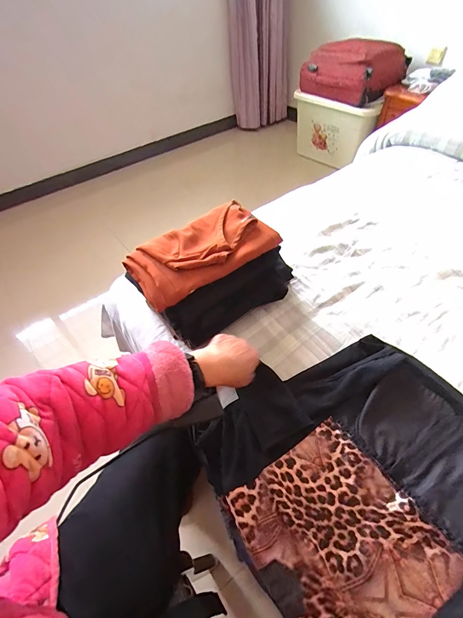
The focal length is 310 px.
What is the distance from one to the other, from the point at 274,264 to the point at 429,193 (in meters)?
0.660

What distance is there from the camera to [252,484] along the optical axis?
447mm

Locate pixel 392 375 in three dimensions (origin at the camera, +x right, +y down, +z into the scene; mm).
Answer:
(260, 108, 496)

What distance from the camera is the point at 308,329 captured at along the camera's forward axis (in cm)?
59.9

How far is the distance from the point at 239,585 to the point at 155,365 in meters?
0.788

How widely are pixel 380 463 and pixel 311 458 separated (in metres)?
0.094

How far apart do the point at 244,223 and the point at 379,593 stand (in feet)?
1.901

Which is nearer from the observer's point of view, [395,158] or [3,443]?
[3,443]

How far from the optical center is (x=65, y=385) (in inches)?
12.59

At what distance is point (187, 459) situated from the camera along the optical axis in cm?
50.7

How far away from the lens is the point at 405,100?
1818 mm

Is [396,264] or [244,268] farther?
[396,264]

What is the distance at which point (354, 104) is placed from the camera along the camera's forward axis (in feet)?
6.649

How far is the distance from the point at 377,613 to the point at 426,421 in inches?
9.84

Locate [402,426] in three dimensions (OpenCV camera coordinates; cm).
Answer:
(26.1, 17.9, 46.7)

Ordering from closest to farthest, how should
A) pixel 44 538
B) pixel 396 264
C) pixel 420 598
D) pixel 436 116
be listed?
pixel 420 598, pixel 44 538, pixel 396 264, pixel 436 116

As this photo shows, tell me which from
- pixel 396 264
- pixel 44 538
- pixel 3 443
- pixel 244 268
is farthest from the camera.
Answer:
pixel 396 264

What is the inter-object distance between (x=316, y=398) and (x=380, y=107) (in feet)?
7.062

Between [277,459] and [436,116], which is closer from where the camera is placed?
[277,459]

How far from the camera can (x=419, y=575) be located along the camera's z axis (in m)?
0.356

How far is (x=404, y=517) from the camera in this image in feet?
1.290

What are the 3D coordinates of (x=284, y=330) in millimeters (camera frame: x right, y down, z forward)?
(103, 43, 605)

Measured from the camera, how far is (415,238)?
0.784 meters
